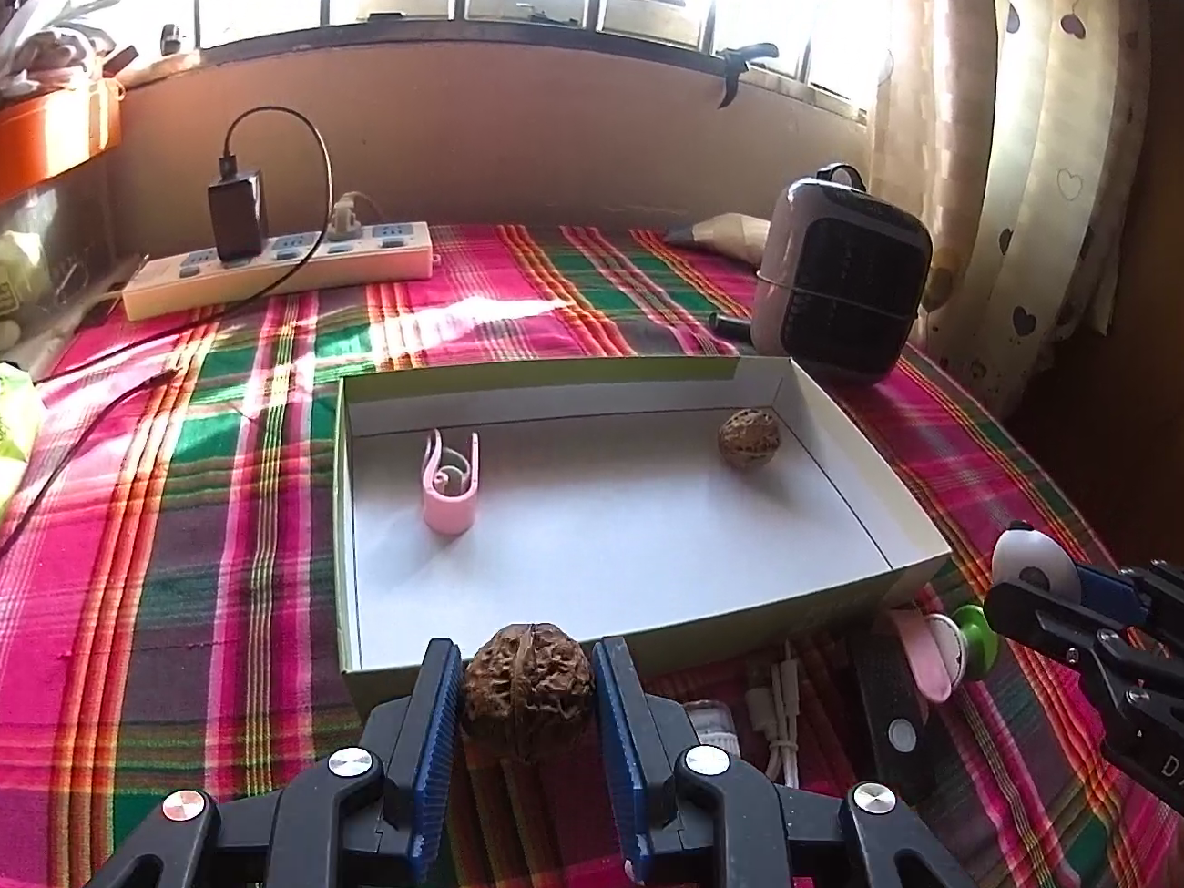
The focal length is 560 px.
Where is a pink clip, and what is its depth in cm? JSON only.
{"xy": [450, 478], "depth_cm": 22.6}
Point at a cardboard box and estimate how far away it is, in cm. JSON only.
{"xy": [617, 519], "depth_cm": 23.3}
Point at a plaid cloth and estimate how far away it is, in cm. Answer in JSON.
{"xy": [151, 642], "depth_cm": 17.3}
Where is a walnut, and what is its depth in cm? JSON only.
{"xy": [531, 683], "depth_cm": 10.3}
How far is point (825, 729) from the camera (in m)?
0.170
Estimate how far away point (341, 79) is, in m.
0.416
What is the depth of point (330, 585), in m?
0.199
